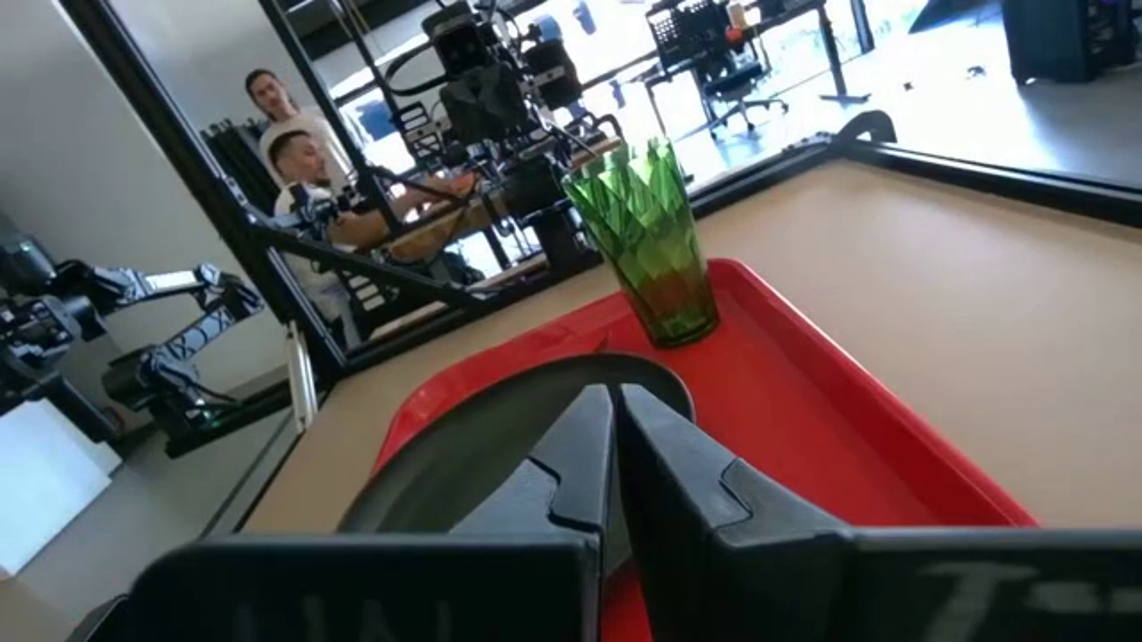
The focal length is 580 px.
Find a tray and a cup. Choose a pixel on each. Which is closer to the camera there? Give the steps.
Tray: pixel (794, 407), depth ≈ 36.2 cm
Cup: pixel (625, 188), depth ≈ 43.8 cm
Compare the depths: 36.2 < 43.8
Closer to the camera: tray
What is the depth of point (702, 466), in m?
0.073
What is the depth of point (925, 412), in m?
0.322
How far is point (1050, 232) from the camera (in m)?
0.414
